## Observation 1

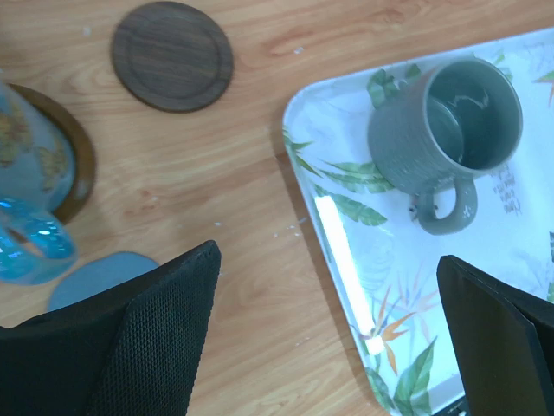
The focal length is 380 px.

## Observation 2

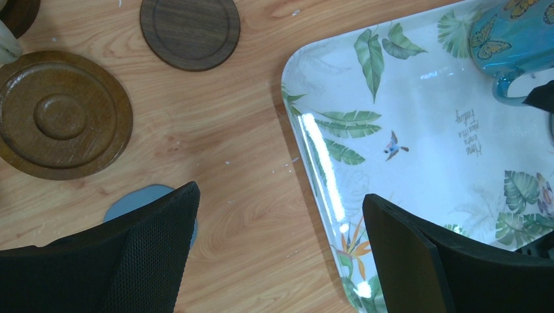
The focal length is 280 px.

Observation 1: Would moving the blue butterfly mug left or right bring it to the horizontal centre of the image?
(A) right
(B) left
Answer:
A
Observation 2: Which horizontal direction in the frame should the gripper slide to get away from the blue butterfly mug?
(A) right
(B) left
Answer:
B
